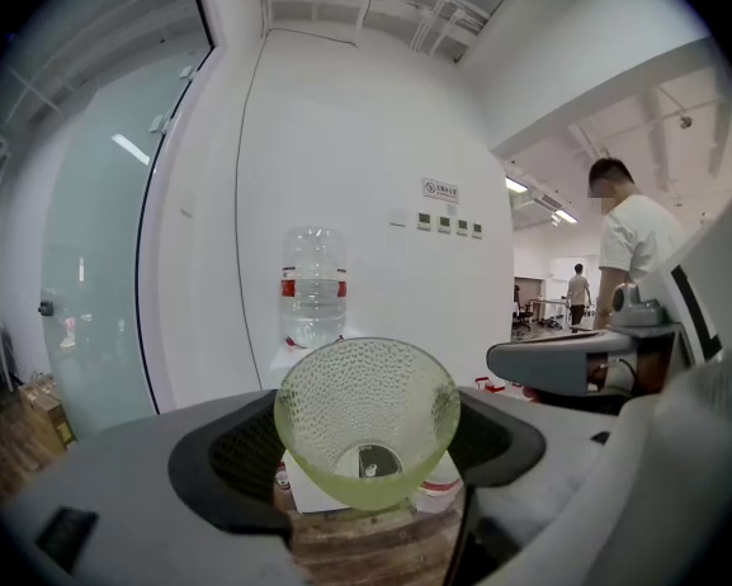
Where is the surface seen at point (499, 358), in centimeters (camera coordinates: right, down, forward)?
(9.8, 4.9, 12.1)

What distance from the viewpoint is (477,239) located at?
113.6 cm

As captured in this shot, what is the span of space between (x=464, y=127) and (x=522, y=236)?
453.4 cm

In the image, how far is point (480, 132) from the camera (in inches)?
45.26

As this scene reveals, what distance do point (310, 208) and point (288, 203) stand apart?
107 mm

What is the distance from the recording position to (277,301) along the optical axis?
0.831 meters

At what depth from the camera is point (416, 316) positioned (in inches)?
40.61

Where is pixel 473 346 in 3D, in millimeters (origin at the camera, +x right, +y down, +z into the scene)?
(719, 361, 1154)

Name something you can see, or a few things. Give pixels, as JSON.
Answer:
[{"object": "pale green dimpled plastic cup", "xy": [368, 411]}]

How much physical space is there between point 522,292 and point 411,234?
16.766 ft

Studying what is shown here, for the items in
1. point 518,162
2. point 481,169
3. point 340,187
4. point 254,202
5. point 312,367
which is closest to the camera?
point 312,367

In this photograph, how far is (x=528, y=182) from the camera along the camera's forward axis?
2910 mm

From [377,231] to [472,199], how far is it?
0.752 meters

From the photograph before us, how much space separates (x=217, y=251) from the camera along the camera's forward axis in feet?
2.441

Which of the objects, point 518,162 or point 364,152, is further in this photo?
point 518,162

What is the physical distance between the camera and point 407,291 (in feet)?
3.319

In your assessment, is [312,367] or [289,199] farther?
[289,199]

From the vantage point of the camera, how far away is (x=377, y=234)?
0.953 metres
